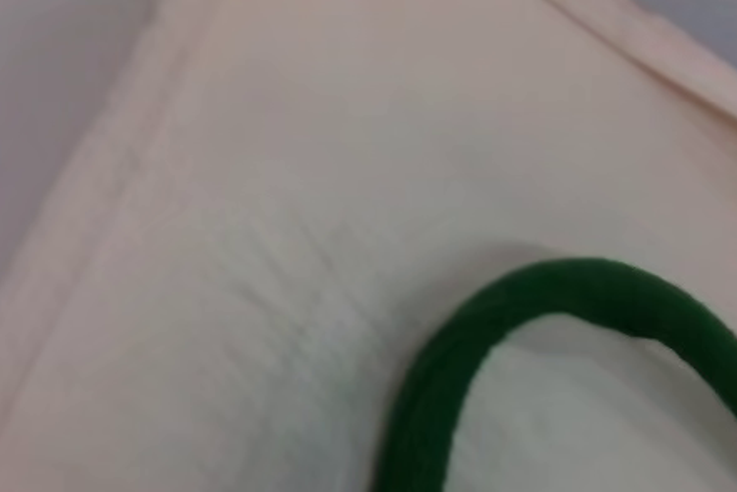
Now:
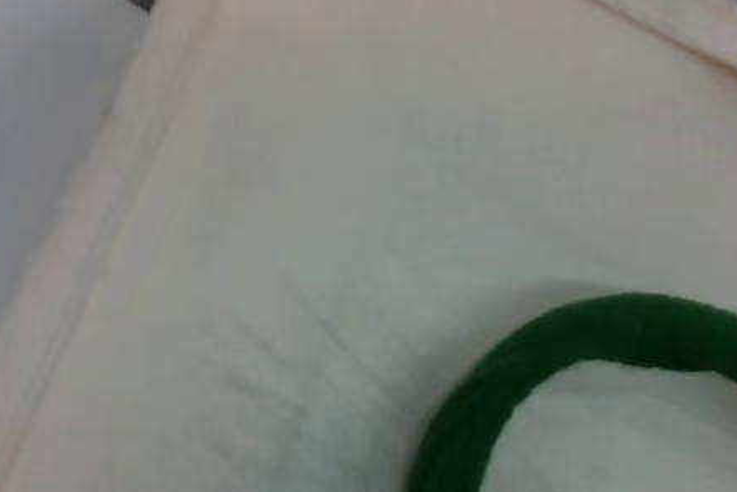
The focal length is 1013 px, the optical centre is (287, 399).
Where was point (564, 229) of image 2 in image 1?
[531, 210]
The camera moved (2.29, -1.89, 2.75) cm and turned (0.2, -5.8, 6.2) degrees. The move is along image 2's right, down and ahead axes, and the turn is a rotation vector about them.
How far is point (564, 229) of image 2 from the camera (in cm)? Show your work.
Same point in image 1: (531, 210)
Lens distortion: small
With the camera's turn undone = (531, 210) rotated by (-0.2, 5.8, -6.2) degrees = (620, 177)
Parallax in x = 620 - 564 = 56 px
Pixels from centre = 620 - 287 = 333 px
Depth = (focal length · move right - pixels from centre · move ahead) / parallax = (1013 · 2.29 - 333 · 2.75) / 56 = (2319.77 - 915.75) / 56 = 1404.02 / 56 = 25.1 cm
